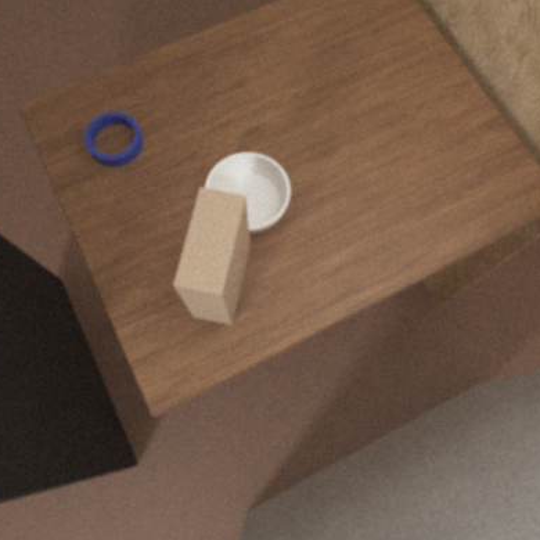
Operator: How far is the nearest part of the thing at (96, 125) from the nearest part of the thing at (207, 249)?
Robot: About 20.2 cm
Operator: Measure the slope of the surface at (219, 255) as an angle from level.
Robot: About 0 deg
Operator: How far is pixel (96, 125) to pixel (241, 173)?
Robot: About 26.5 cm
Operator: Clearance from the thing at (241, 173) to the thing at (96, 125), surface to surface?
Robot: About 14.5 cm
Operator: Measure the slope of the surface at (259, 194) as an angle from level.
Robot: About 0 deg
